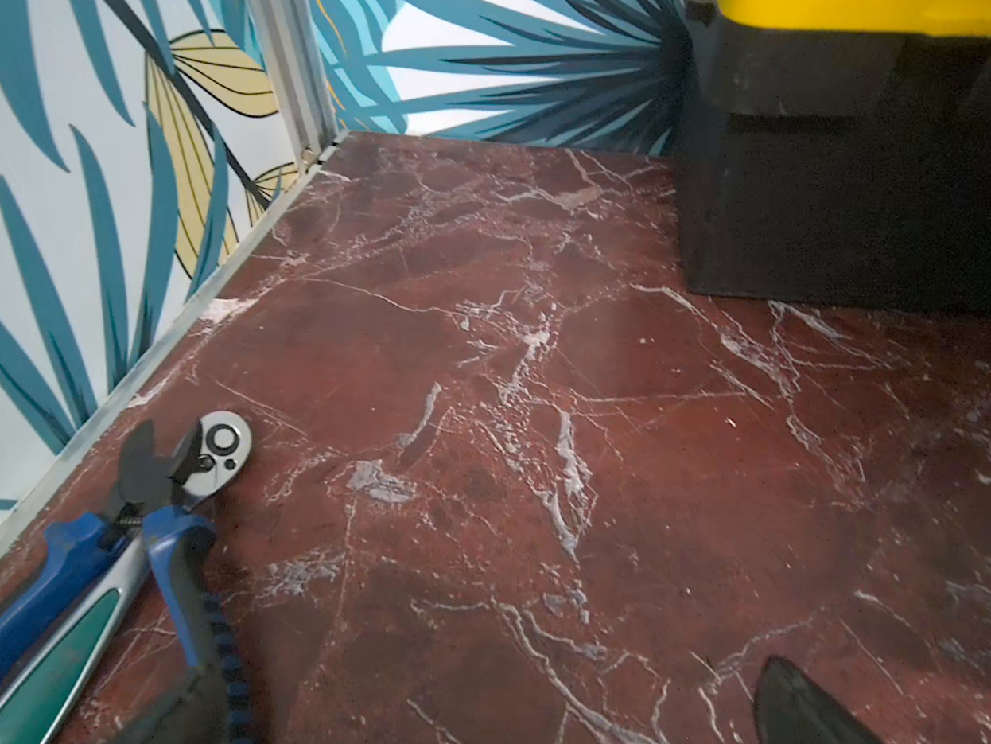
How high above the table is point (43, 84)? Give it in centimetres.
Approx. 10.0 cm.
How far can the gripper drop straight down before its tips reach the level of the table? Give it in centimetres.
Approx. 9.8 cm.
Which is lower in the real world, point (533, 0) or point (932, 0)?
Point (533, 0).
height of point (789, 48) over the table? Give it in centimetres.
Approx. 12.7 cm.
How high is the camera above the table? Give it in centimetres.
Approx. 20.2 cm.
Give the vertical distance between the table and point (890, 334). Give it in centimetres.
Approx. 0.0 cm.
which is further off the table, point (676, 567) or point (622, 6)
Point (622, 6).
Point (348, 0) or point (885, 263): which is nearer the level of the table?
Point (885, 263).
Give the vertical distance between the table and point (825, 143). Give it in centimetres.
Approx. 9.0 cm.
